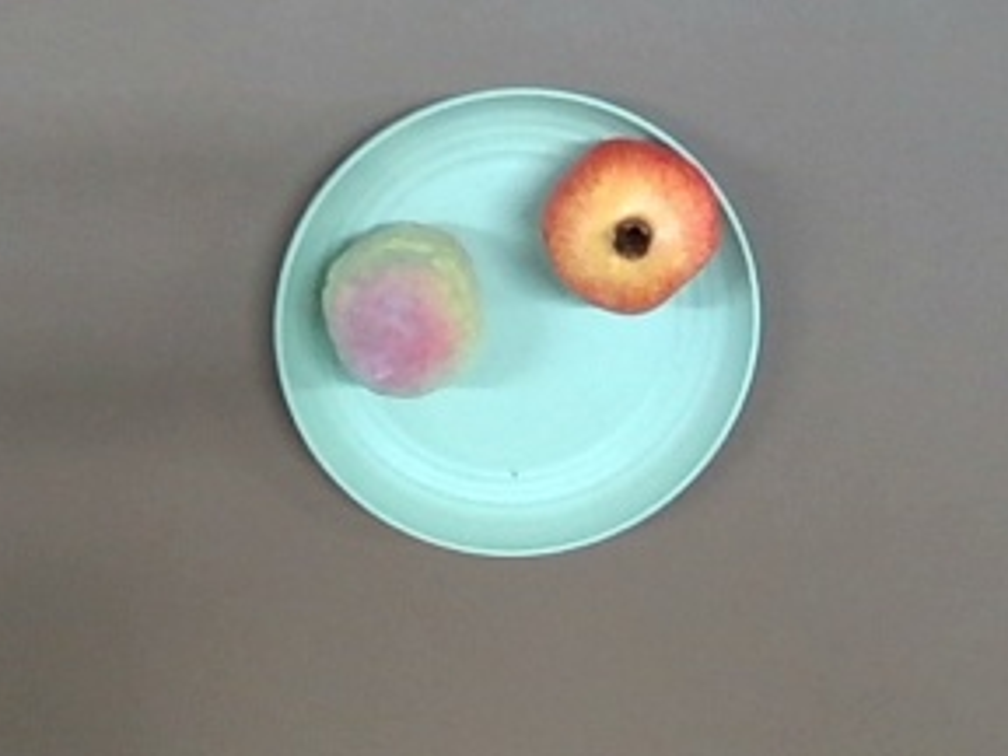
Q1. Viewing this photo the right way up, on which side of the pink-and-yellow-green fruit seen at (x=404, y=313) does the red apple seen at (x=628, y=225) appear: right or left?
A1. right

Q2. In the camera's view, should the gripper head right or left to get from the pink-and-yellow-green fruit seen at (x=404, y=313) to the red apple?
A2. right

